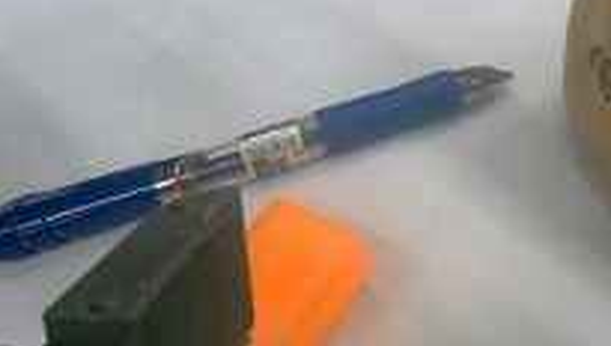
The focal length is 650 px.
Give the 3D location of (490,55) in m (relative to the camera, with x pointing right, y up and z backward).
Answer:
(0.054, 0.034, -0.185)

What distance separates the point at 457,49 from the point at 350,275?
0.09 meters

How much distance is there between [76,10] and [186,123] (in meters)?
0.08

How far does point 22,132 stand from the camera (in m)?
0.21

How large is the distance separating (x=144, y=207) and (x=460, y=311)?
0.274 feet

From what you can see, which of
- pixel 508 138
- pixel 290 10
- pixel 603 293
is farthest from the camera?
pixel 290 10

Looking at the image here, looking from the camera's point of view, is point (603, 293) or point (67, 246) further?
point (67, 246)

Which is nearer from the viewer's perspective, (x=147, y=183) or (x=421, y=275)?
(x=421, y=275)

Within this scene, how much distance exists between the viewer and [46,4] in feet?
0.82

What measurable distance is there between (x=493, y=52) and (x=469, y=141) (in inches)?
1.41

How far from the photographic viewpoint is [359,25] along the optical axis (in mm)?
207

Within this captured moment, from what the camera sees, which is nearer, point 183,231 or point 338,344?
point 183,231

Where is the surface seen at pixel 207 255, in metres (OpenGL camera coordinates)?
(-0.012, -0.011, -0.087)

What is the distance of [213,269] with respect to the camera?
8.9 centimetres

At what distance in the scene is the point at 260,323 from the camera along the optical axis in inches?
5.01

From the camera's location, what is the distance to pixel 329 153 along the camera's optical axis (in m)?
0.17

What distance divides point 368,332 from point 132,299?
77mm

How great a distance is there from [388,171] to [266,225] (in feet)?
0.13

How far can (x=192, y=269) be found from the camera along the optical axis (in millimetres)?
83

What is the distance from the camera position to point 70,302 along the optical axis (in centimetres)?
7.3

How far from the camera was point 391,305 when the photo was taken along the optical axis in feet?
0.46

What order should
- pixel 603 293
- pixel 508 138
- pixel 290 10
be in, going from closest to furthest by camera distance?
1. pixel 603 293
2. pixel 508 138
3. pixel 290 10

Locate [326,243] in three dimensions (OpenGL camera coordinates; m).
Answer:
(0.005, -0.014, -0.134)
